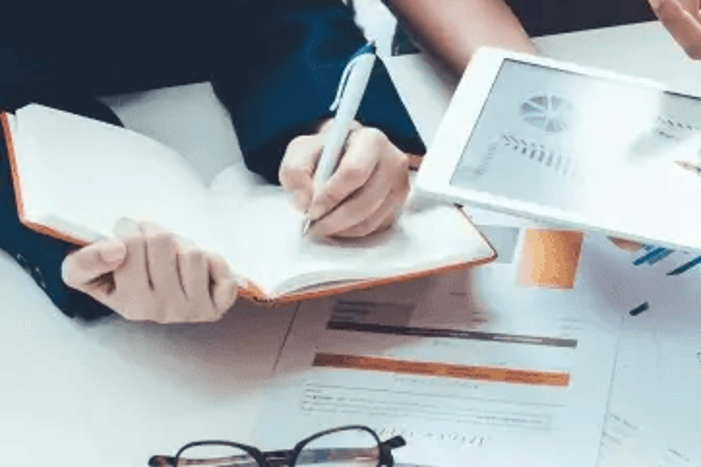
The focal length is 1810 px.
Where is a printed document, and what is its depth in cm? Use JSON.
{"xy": [465, 363], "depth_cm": 103.8}
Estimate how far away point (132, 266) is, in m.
1.010
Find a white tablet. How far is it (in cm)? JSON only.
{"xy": [607, 154], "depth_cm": 109.6}
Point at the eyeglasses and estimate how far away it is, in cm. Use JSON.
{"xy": [256, 466], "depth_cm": 98.5}
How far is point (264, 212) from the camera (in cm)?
110.7
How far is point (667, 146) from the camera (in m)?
1.107
